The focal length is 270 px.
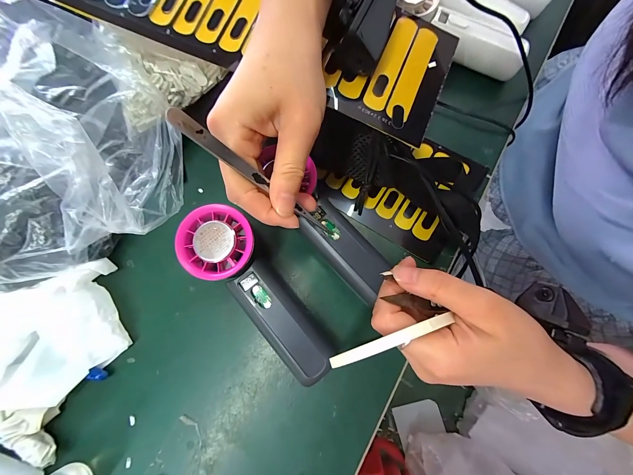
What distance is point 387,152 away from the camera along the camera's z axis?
22.4 cm

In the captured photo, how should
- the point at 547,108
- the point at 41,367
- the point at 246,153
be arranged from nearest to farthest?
the point at 246,153 < the point at 41,367 < the point at 547,108

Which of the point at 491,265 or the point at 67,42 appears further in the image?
the point at 491,265

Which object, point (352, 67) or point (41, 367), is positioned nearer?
point (352, 67)

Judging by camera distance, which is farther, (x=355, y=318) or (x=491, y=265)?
(x=491, y=265)

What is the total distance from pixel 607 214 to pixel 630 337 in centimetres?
22.9

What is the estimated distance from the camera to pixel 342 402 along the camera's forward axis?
21.5cm

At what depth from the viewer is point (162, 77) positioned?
0.241m

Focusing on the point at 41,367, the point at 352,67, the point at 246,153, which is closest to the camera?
the point at 246,153

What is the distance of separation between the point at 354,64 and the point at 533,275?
1.046 ft

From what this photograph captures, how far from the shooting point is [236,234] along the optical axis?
0.206 metres

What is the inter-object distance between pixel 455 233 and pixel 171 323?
0.275 metres

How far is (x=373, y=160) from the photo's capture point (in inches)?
9.00

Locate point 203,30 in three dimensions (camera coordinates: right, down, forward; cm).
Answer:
(-8.6, -15.9, 20.4)

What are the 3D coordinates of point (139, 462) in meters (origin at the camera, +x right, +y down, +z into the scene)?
(-0.141, 0.179, 0.212)

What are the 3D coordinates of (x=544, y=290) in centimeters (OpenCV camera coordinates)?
(16.9, 3.9, 19.7)

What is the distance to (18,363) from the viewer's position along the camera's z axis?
0.214 metres

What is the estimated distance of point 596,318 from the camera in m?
0.302

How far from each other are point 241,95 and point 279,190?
5.4cm

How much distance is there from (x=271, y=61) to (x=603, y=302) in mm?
402

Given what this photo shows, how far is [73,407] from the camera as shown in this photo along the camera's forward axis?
0.225 meters

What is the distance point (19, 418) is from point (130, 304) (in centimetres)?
10.6

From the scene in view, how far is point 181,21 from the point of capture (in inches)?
8.09
